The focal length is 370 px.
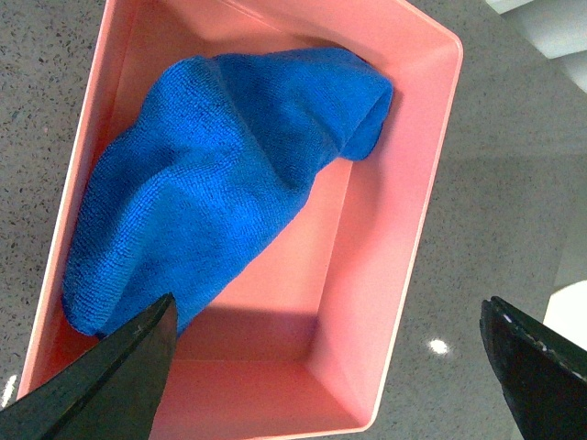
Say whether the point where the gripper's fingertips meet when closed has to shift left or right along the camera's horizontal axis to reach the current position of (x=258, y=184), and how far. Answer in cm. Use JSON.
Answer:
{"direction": "left", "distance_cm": 3.0}

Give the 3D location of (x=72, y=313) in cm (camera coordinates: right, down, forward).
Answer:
(-12.3, 5.0, 20.2)

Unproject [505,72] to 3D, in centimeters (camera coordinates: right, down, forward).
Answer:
(27.4, -19.6, 46.7)

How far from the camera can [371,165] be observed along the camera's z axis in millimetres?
333

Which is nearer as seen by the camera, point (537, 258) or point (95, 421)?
point (95, 421)

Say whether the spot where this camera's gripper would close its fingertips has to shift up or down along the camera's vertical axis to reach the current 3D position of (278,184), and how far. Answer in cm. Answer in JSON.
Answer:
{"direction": "up", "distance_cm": 4.9}

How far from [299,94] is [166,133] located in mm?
108

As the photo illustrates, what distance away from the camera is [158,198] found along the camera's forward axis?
21.1 cm

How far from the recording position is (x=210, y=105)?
0.21 metres

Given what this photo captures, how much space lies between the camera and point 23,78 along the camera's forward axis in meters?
0.24

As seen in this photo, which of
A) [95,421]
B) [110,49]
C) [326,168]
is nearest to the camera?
[95,421]

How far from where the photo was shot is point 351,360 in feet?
1.02

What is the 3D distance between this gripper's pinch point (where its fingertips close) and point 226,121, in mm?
151

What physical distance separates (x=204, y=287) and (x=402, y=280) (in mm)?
148

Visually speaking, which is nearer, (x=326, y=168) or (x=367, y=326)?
(x=367, y=326)

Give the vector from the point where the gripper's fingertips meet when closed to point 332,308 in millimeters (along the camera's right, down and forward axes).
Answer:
(29, 57, 245)

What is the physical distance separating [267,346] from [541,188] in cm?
46.1

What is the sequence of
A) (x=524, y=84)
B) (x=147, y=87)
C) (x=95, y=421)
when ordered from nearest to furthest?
(x=95, y=421), (x=147, y=87), (x=524, y=84)

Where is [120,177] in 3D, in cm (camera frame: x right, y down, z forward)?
(-10.4, -2.8, 21.8)

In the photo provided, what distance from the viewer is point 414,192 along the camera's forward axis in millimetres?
286

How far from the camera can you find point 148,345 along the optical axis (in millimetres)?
84

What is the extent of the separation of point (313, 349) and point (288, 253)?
0.10 m

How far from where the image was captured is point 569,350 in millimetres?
75

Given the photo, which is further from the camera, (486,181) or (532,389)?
(486,181)

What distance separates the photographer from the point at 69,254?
0.20 meters

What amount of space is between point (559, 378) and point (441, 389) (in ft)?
1.51

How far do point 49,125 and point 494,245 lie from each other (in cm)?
51.2
